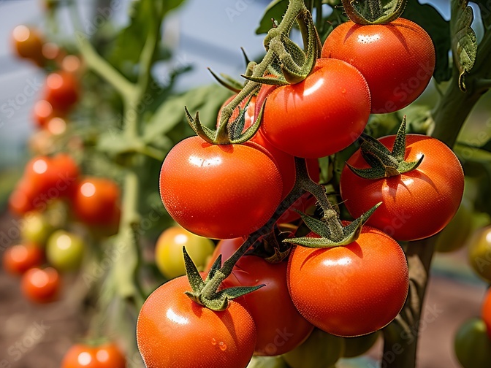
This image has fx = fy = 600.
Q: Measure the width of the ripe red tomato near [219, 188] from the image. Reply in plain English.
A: The true width of the ripe red tomato near [219, 188] is 6.0 cm.
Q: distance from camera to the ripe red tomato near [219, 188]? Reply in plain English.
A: The ripe red tomato near [219, 188] has a depth from the camera of 29.0 cm.
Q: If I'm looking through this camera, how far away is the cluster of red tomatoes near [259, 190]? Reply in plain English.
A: The image puts the cluster of red tomatoes near [259, 190] at a depth of 29.1 cm.
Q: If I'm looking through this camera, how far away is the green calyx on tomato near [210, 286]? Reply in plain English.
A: The distance from the camera to the green calyx on tomato near [210, 286] is 30.6 cm.
